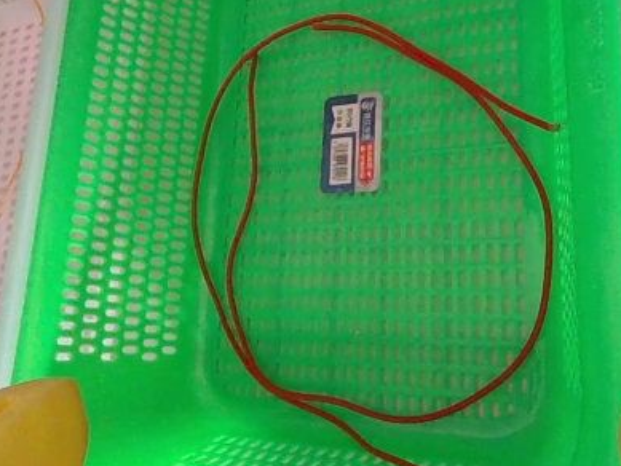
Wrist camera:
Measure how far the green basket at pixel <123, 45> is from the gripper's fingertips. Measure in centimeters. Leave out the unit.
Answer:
29.6
